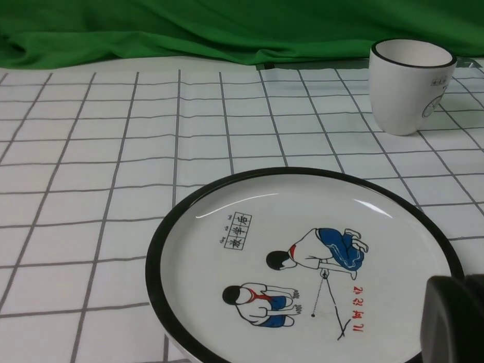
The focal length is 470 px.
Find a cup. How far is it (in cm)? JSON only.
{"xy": [414, 79], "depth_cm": 41.4}
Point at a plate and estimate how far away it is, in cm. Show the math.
Location: (294, 259)
Edge pixels: (146, 269), (461, 269)
Apparent size = 461 - 146 = 315 px
True size ≈ 19.0 cm
Distance from the camera = focal length × true size / apparent size = 470 × 19.0 / 315 = 28.3 cm
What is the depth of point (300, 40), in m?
0.623
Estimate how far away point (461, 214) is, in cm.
37.1
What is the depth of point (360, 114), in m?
0.503
